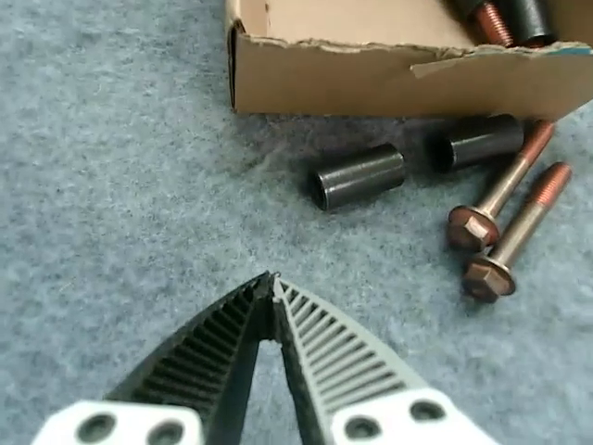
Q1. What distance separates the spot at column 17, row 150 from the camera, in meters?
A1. 0.157

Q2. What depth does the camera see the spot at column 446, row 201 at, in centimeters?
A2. 17.5

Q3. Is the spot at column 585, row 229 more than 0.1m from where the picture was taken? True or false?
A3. True.

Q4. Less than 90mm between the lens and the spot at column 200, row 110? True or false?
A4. False.

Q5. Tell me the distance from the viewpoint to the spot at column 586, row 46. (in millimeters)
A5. 138

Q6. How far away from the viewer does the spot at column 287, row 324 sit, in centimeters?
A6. 10.9

